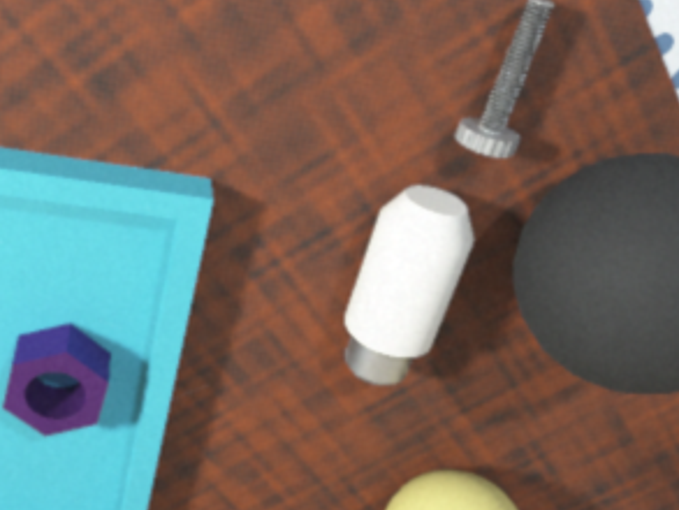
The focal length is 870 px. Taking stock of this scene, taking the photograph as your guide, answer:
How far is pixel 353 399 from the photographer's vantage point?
26.2 centimetres

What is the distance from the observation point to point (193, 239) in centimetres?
21.1

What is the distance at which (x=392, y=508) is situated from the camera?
10.44 inches

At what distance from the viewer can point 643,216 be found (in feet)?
0.639

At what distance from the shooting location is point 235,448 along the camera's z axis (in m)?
0.264

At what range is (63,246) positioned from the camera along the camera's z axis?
0.704 ft

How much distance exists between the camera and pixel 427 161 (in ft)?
0.739

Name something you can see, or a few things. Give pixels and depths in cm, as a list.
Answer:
- ball (647, 274): 19.2 cm
- bolt (506, 86): 20.9 cm
- nut (52, 399): 23.1 cm
- plug (406, 281): 21.5 cm
